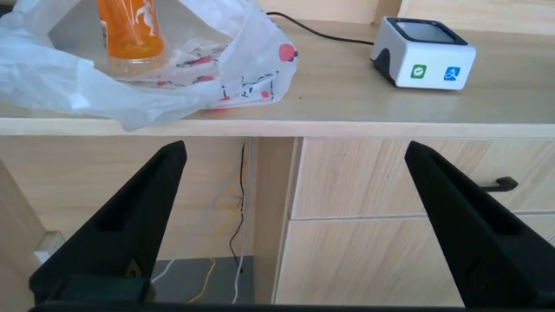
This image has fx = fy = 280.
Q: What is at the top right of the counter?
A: A white payment device with a dark screen
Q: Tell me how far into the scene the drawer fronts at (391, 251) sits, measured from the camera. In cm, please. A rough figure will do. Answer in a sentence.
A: The depth is 47 cm.
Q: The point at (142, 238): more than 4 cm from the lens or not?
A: Yes
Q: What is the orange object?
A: It is a bottle with an orange label or contents.
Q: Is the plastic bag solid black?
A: No, the plastic bag is mostly white.
